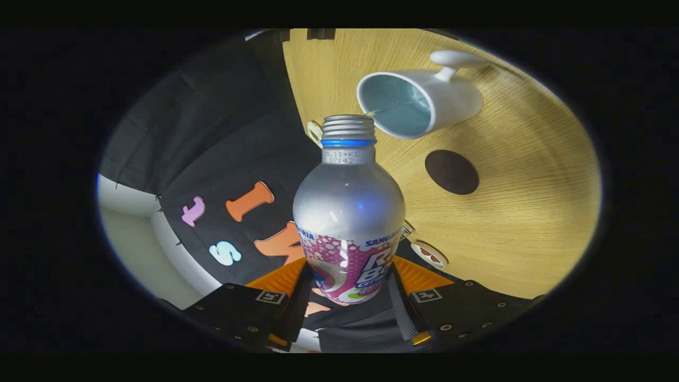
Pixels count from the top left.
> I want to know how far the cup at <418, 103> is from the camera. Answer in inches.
5.6 in
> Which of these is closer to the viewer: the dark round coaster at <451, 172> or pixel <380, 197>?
pixel <380, 197>
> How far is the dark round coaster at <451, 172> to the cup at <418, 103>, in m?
0.131 m
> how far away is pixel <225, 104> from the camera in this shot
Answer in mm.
605 mm
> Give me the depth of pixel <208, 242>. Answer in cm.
70.6 cm
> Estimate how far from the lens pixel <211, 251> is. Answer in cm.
70.9 cm
